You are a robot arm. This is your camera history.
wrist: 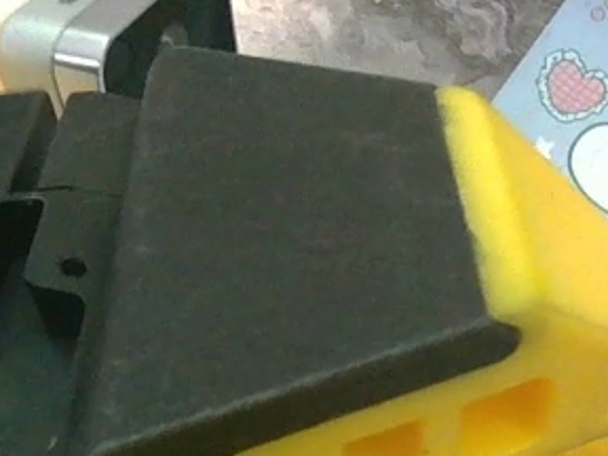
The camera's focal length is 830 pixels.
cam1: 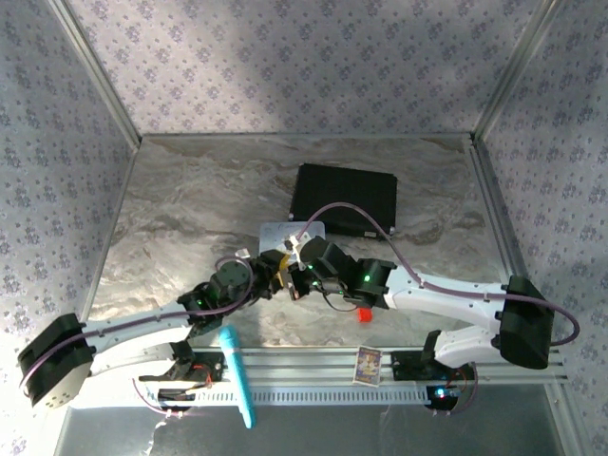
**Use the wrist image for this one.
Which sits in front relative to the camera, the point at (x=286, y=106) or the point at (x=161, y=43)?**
the point at (x=286, y=106)

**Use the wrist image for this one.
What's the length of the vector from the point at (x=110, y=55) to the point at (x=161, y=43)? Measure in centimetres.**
about 1.5 cm

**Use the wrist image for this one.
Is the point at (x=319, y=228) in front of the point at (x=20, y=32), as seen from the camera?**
yes

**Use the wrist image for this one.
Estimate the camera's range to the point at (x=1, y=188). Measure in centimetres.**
about 9.3 cm

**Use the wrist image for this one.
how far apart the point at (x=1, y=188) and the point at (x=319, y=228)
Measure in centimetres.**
about 4.0 cm

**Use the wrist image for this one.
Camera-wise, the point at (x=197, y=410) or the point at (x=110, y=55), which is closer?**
the point at (x=197, y=410)

